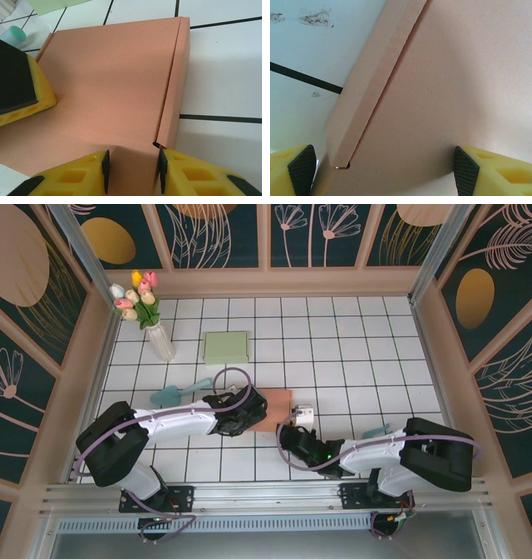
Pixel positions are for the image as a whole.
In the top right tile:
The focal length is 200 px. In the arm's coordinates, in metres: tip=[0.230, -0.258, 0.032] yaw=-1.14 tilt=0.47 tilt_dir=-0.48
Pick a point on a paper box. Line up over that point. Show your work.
Paper box: at (447, 85)
Spot straight below the gripper: (383, 154)
Gap right in the image: about 0.024 m
Gap up in the image: about 0.033 m
Image right, in the arm's axes = (cos(yaw), sin(yaw)) = (cos(-1.14), sin(-1.14)) = (0.418, -0.909)
Image up, in the arm's axes = (-sin(yaw), cos(yaw)) = (0.909, 0.418)
Move = gap right * image right + gap up * image up = 0.024 * (0.418, -0.909) + 0.033 * (0.909, 0.418) = (0.040, -0.008) m
Goal = tip + move = (0.230, -0.258) + (0.040, -0.008) = (0.270, -0.266) m
Length of the move = sqrt(0.040^2 + (-0.008)^2) = 0.041 m
Lined up before the move (within 0.02 m)? 0.041 >= 0.02, so no
